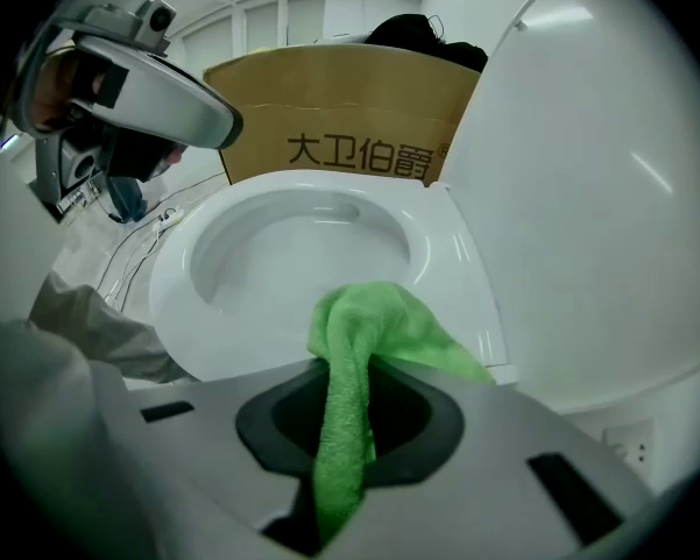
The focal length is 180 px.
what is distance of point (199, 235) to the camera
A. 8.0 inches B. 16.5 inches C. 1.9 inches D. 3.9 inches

A. 8.0 inches

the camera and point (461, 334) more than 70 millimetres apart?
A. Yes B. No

A. Yes

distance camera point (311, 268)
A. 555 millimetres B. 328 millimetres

B. 328 millimetres

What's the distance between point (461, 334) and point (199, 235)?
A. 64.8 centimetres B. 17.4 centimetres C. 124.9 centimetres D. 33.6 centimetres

D. 33.6 centimetres

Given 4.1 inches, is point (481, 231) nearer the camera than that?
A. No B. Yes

A. No

